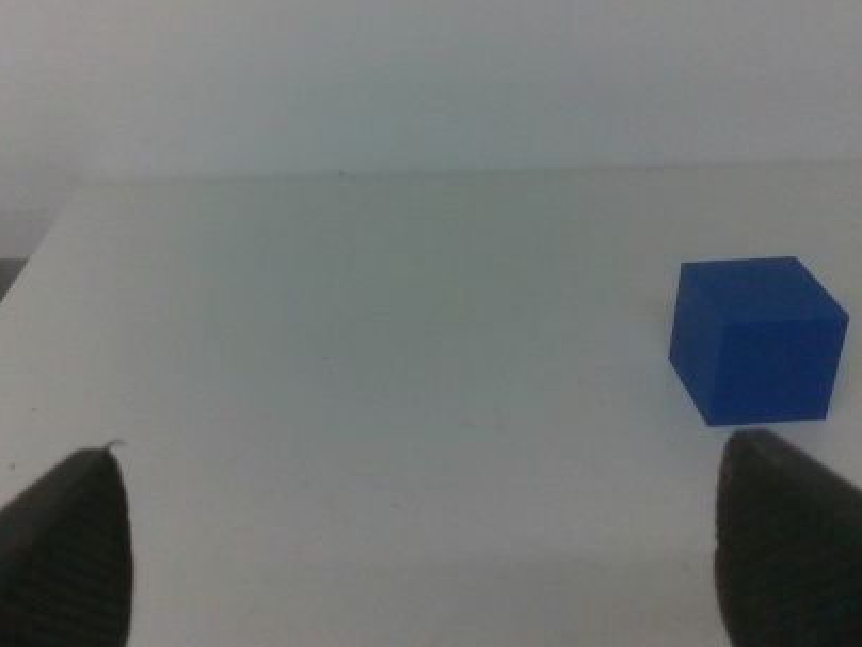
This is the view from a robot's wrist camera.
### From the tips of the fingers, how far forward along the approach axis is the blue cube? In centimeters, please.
24.4 centimetres.

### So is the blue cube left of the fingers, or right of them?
Right.

